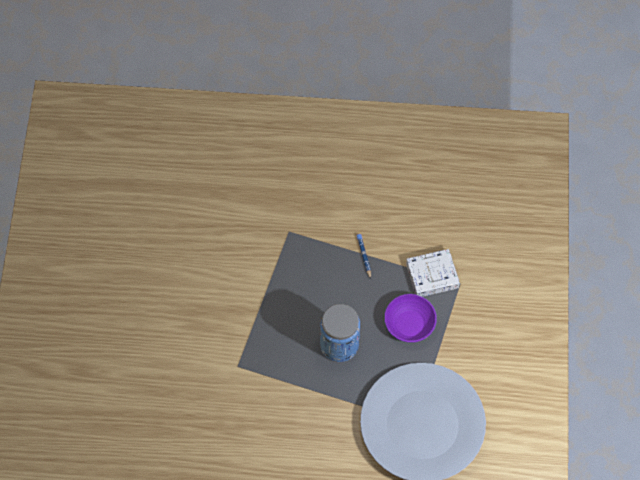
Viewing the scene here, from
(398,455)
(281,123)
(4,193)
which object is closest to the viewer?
(398,455)

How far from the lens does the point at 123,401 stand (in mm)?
3206

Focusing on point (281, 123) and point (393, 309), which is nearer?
point (393, 309)

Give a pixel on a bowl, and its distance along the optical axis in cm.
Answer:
(410, 318), 328.0 cm

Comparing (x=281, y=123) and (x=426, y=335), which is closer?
(x=426, y=335)

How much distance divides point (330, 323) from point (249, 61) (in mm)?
1305

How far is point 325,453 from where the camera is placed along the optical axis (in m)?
3.161

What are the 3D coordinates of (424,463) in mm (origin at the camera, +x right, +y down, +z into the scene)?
(207, 442, 3143)

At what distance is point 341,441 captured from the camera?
317.1 cm

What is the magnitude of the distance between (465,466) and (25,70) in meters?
1.788

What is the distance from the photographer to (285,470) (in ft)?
10.319

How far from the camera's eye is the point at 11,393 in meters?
3.213

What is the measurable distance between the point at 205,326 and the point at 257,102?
0.543 meters

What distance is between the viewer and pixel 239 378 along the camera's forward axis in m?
3.228

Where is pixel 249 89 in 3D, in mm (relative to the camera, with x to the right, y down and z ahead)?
(-187, -399, 4216)

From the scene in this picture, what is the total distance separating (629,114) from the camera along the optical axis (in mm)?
4187

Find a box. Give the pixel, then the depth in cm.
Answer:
[432,273], 329.9 cm

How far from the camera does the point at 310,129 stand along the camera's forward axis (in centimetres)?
347.8

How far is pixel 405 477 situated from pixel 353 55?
59.02 inches
